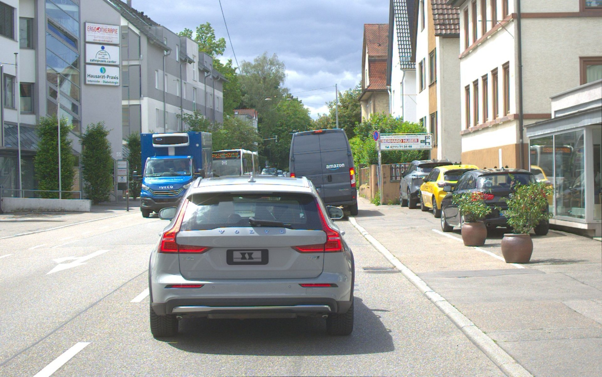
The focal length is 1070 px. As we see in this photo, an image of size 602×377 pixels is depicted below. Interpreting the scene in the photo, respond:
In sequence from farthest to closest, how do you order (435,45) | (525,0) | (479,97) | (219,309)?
1. (435,45)
2. (479,97)
3. (525,0)
4. (219,309)

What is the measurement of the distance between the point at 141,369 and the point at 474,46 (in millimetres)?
33221

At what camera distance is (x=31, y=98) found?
2015 inches

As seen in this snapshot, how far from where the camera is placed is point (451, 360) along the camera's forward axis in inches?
344

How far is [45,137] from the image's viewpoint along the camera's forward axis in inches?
2125

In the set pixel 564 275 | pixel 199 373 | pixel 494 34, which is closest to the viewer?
pixel 199 373

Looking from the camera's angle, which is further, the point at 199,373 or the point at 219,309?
the point at 219,309

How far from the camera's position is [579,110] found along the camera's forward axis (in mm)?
24752

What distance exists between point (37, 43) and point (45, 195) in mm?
7744

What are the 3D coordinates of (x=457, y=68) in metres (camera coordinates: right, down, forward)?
(6.88, -5.00, 46.62)

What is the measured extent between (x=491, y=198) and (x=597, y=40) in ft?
39.2

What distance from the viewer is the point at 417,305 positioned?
487 inches

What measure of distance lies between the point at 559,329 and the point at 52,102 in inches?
1828

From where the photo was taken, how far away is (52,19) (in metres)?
53.8

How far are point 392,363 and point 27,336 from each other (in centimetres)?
361

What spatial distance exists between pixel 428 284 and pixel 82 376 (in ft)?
23.1

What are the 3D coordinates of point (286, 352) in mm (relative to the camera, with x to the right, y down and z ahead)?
(-111, 1431, 9228)

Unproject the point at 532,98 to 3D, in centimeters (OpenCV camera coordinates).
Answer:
(665, -243, 3060)

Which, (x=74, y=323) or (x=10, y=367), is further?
(x=74, y=323)

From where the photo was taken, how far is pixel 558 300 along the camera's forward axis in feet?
39.9

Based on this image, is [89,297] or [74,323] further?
[89,297]

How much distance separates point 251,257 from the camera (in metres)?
8.94

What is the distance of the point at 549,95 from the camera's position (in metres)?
30.7
